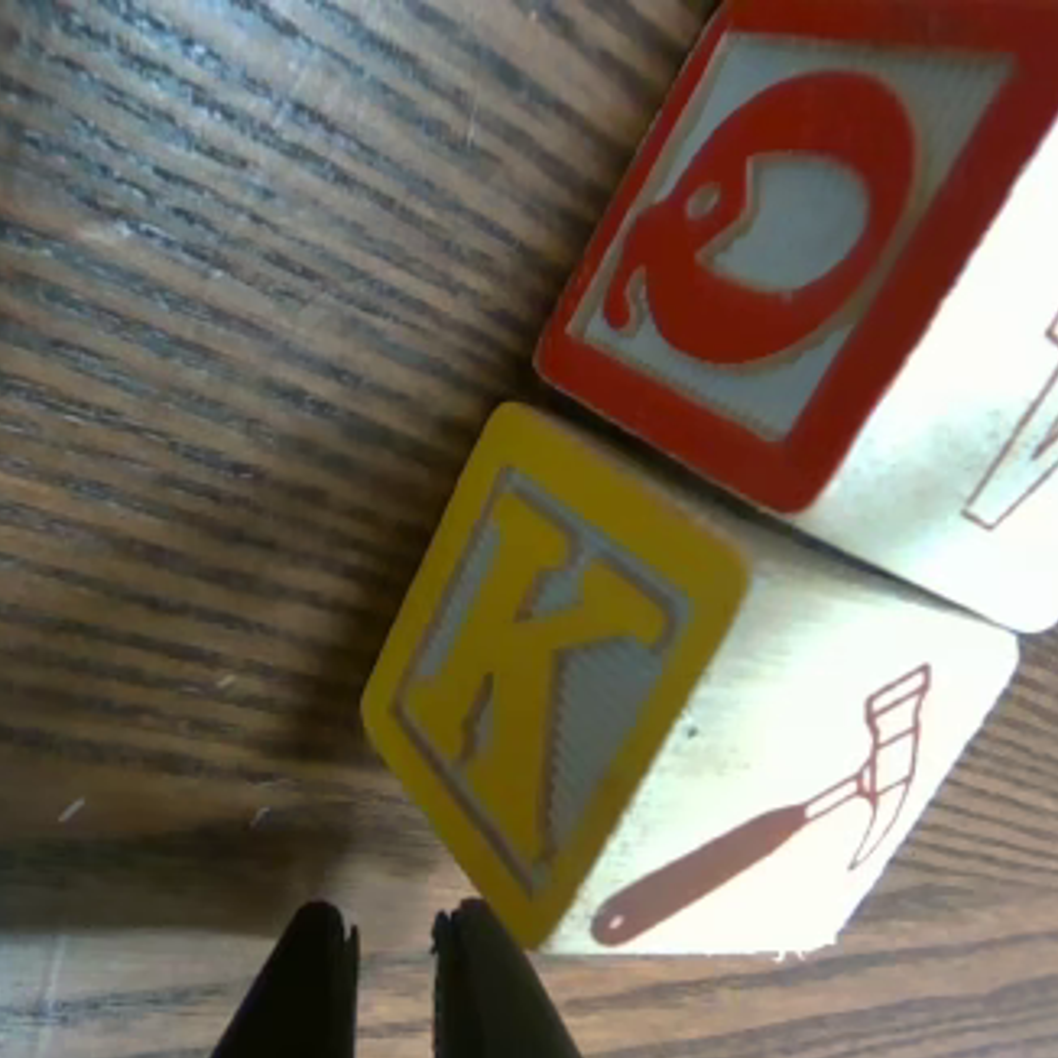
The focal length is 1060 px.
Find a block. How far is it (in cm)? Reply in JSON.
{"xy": [676, 709], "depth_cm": 6.2}
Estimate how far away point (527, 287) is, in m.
0.08
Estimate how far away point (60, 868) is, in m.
0.09
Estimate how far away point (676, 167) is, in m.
0.07
